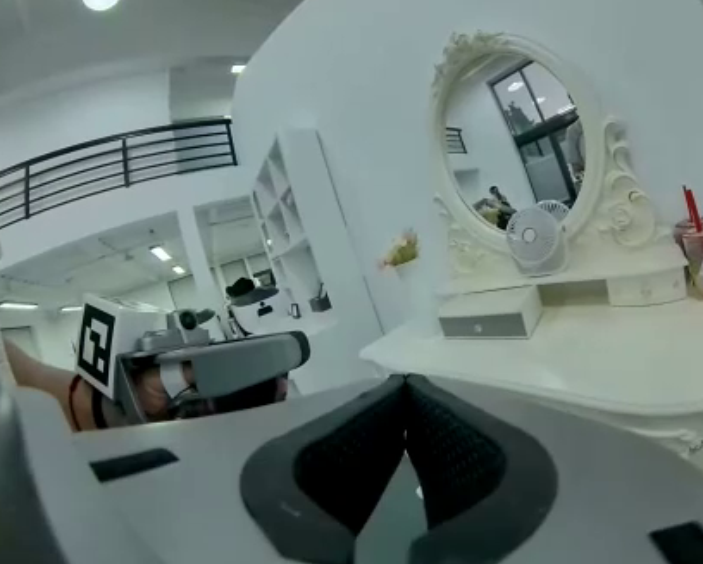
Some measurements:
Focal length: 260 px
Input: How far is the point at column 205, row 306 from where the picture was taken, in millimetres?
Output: 3143 millimetres.
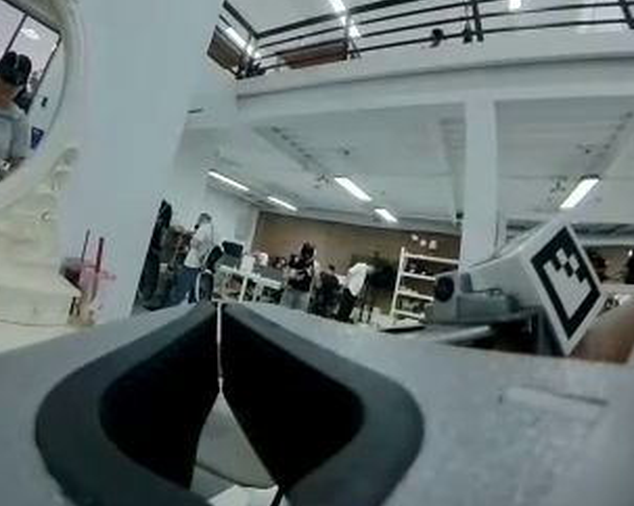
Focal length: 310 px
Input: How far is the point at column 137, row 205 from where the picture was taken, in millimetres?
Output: 832 millimetres.
